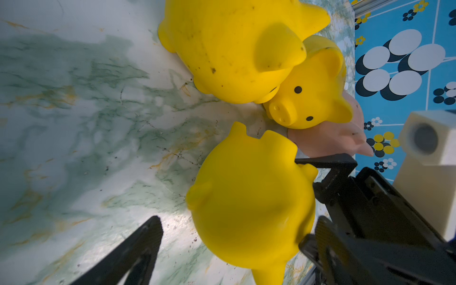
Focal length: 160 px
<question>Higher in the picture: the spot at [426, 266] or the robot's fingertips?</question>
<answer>In the picture, the robot's fingertips appear higher than the spot at [426, 266].</answer>
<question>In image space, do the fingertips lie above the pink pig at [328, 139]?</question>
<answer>No.</answer>
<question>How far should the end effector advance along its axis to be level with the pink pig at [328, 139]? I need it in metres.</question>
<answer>0.141 m along the approach axis.</answer>
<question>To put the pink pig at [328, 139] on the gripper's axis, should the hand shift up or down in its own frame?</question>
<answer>Move down.</answer>
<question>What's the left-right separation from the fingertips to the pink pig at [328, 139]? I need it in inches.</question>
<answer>5.3 in right, roughly.</answer>
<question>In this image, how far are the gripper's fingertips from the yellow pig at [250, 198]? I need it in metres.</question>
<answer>It's 0.021 m.</answer>
